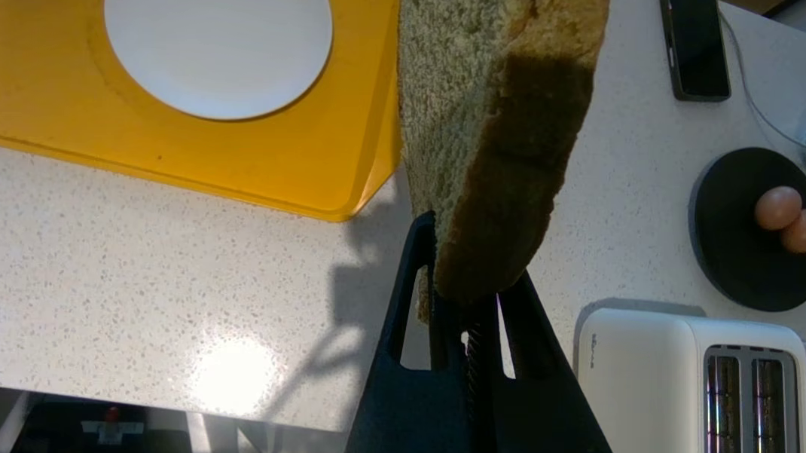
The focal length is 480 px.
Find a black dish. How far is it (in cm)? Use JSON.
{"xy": [724, 251], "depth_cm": 52.7}
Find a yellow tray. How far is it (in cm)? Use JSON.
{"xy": [152, 152], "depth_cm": 43.6}
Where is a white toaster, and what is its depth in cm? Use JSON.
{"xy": [686, 401], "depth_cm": 36.6}
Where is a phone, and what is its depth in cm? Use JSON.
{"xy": [694, 39], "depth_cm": 56.3}
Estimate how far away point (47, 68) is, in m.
0.42
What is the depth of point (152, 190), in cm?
43.5
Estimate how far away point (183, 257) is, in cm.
43.5
